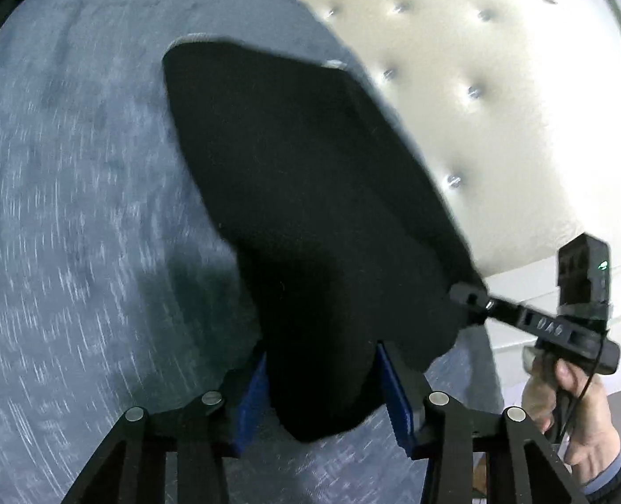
For the tufted cream headboard at (499, 118) and the spot at (236, 314), which is farther from the camera?
The tufted cream headboard at (499, 118)
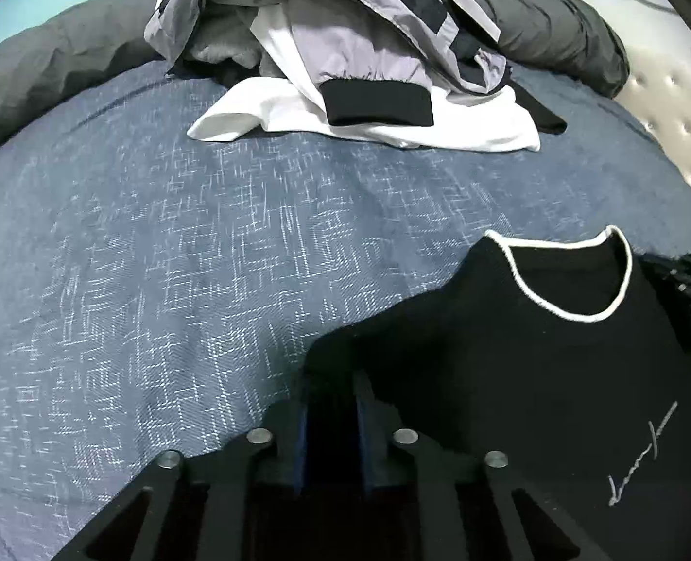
For the blue bedspread at (184, 259) and the spot at (504, 100), which is farther from the camera?
The spot at (504, 100)
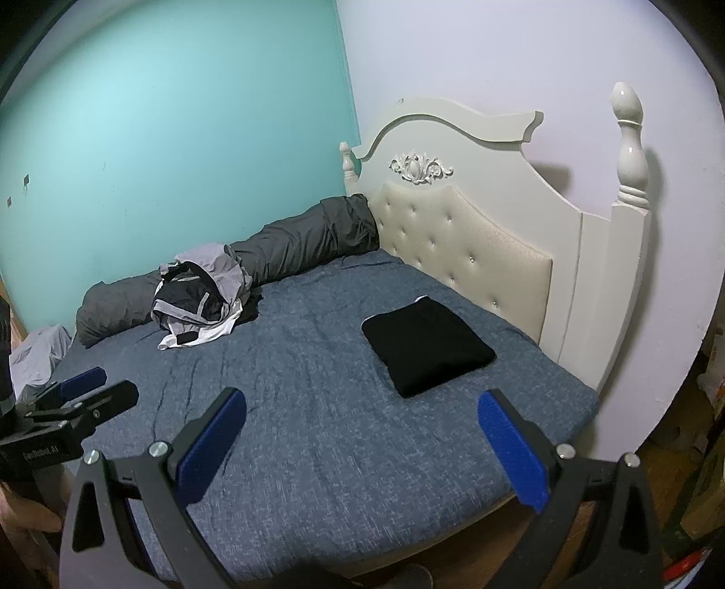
For the spot at (178, 303) and the folded black garment at (427, 346), which is farther from the camera?
The spot at (178, 303)
